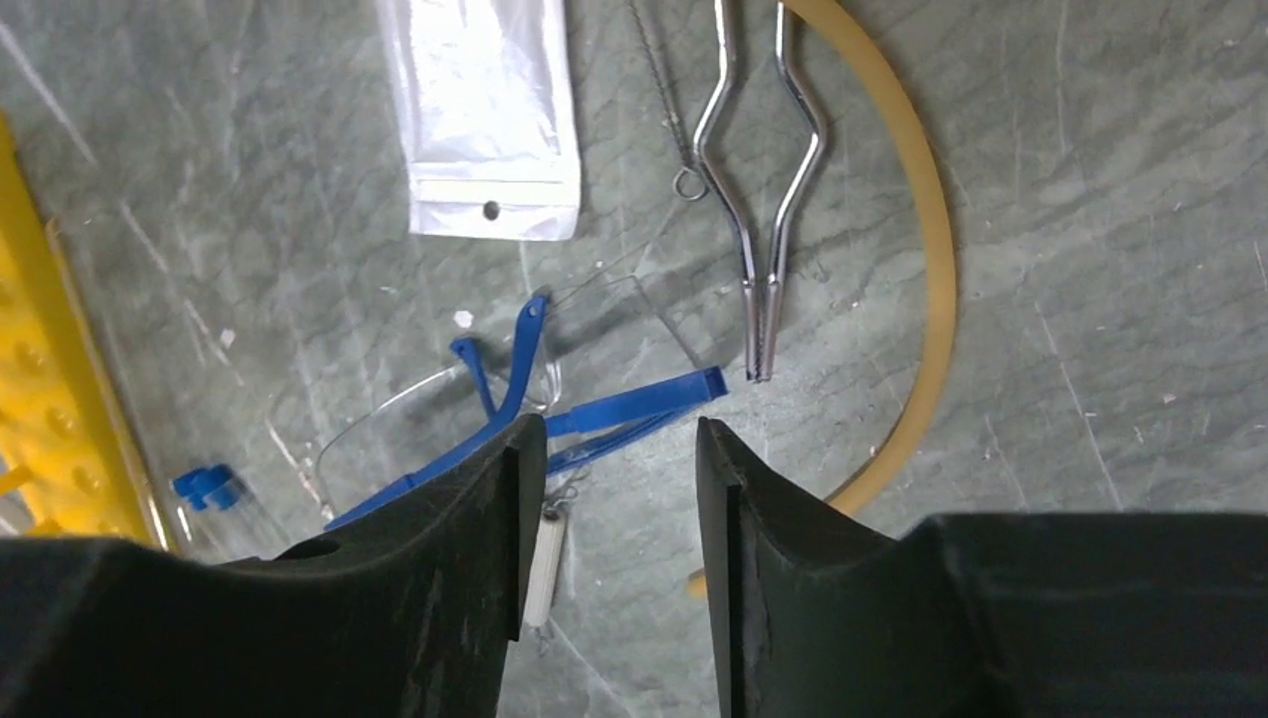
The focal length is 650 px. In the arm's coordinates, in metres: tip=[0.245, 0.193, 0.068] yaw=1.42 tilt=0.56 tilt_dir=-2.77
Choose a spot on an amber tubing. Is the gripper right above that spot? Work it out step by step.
Amber tubing: at (847, 36)
Going straight down, the gripper lands at: (643, 405)
Gap right in the image ≈ 0.040 m
Gap up in the image ≈ 0.086 m
Image right, in the arm's axes = (cos(yaw), sin(yaw)) = (cos(1.42), sin(1.42)) = (0.150, 0.989)
Image up, in the arm's axes = (-sin(yaw), cos(yaw)) = (-0.989, 0.150)
Move = gap right × image right + gap up × image up = 0.040 × (0.150, 0.989) + 0.086 × (-0.989, 0.150) = (-0.079, 0.052) m
New position = tip + move = (0.245, 0.193) + (-0.079, 0.052) = (0.166, 0.245) m
Length of the move = √((-0.079)² + 0.052²) = 0.095 m
Lined up (within 0.02 m)? 0.095 ≥ 0.02, so no
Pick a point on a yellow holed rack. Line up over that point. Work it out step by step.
Yellow holed rack: at (68, 449)
Going straight down, the gripper lands at: (643, 405)
Gap right in the image ≈ -0.289 m
Gap up in the image ≈ -0.077 m
Image right, in the arm's axes = (cos(yaw), sin(yaw)) = (cos(1.42), sin(1.42)) = (0.150, 0.989)
Image up, in the arm's axes = (-sin(yaw), cos(yaw)) = (-0.989, 0.150)
Move = gap right × image right + gap up × image up = -0.289 × (0.150, 0.989) + (-0.077) × (-0.989, 0.150) = (0.033, -0.297) m
New position = tip + move = (0.245, 0.193) + (0.033, -0.297) = (0.278, -0.104) m
Length of the move = √(0.033² + (-0.297)²) = 0.299 m
Already lined up (within 0.02 m)? 0.299 ≥ 0.02, so no
